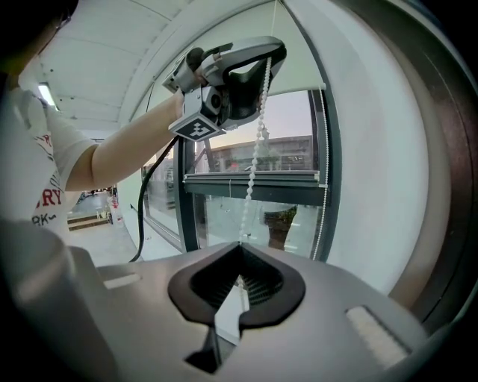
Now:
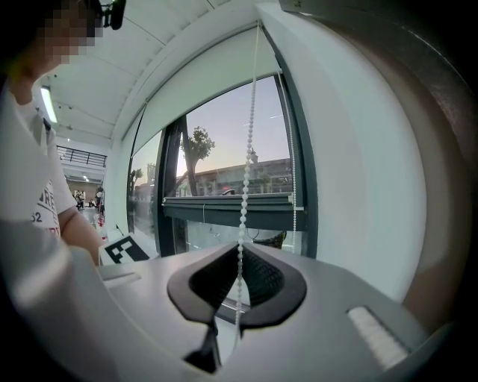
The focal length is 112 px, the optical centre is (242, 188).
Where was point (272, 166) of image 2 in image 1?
[298, 142]
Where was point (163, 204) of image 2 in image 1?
[184, 180]
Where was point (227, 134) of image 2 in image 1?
hidden
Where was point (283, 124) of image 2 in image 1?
[309, 101]
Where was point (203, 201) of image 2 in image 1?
[227, 177]
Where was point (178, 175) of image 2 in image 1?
[197, 152]
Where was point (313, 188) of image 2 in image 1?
[338, 166]
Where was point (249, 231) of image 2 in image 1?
[272, 205]
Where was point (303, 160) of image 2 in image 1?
[330, 138]
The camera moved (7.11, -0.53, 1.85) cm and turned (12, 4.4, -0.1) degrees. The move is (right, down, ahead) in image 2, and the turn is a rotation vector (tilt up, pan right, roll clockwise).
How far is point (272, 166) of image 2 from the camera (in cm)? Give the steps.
In image 1: (298, 142)
Lens distortion: too large to triangulate
Depth by eye ≈ 41.8 cm
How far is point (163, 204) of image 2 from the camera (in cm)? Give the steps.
In image 1: (184, 180)
Lens distortion: too large to triangulate
Depth by eye ≈ 66.3 cm
